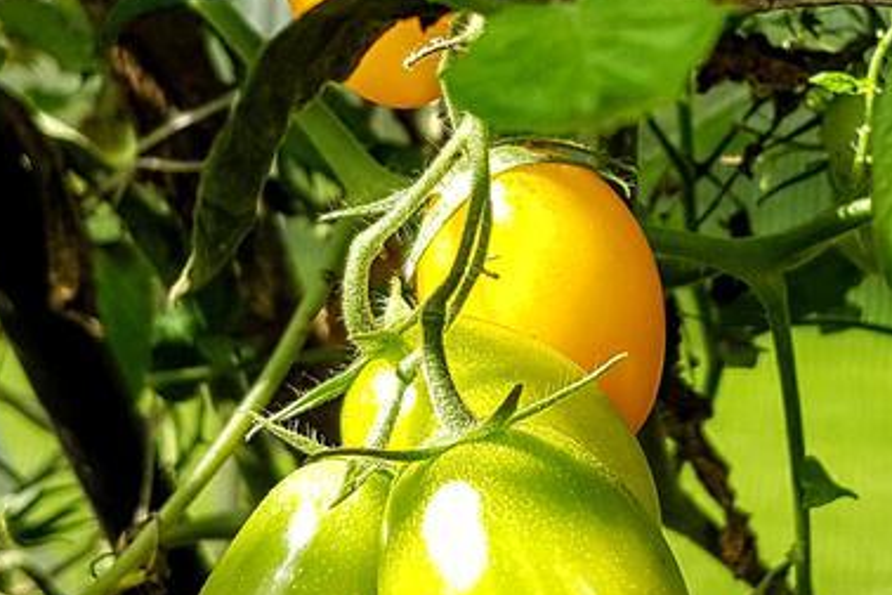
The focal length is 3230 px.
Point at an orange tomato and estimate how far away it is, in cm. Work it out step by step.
Position in the image: (565, 277)
Opposite edges: (489, 201), (659, 367)
Size in the image = √((659 - 489)² + (367 - 201)²) = 238 px
Actual size ≈ 3.8 cm
Distance from the camera = focal length × actual size / size in the image = 3230 × 3.8 / 238 = 51.6 cm
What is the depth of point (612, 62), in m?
0.348
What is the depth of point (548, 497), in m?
0.442
